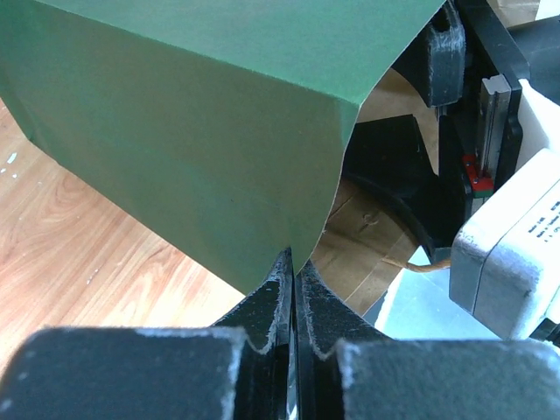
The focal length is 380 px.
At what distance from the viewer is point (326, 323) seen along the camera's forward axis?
79 millimetres

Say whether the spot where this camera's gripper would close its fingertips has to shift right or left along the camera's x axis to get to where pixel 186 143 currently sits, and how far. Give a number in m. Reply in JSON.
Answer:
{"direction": "left", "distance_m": 0.039}

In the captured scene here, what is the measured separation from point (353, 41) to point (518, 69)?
6.5cm

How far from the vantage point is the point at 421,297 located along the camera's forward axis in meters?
0.460

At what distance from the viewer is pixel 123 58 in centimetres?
13.2

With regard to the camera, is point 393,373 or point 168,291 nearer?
point 393,373

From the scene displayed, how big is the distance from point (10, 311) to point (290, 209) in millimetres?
247

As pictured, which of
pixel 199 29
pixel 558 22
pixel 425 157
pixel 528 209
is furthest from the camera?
pixel 425 157

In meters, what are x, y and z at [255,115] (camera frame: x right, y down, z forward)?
(-0.007, -0.026, 0.107)

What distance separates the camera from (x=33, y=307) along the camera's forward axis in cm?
27.2

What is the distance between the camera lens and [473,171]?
149 mm

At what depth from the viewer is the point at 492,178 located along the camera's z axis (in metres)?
0.145

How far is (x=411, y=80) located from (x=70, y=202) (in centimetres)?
26.7

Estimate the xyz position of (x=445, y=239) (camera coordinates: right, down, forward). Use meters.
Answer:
(0.080, 0.014, 0.179)

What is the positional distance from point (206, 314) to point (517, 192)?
283 mm

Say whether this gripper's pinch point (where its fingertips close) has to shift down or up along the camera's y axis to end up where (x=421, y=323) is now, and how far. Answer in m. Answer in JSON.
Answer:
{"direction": "down", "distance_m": 0.120}

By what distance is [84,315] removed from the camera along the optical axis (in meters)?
0.286

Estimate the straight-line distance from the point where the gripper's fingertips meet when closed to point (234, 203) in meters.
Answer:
0.032

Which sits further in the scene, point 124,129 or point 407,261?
point 407,261

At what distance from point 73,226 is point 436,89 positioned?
27.5 centimetres

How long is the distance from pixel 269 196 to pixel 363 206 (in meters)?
0.101

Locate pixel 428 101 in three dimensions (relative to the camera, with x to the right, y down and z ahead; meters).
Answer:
(0.047, -0.034, 0.118)

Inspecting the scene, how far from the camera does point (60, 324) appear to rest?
0.911 feet

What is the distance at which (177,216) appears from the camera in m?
0.182

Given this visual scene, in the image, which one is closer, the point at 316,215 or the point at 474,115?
the point at 316,215

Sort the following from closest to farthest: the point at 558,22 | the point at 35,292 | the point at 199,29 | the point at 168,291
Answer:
the point at 199,29
the point at 558,22
the point at 35,292
the point at 168,291

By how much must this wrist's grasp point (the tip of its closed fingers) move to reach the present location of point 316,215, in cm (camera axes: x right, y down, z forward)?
(0.5, -1.7, -3.5)
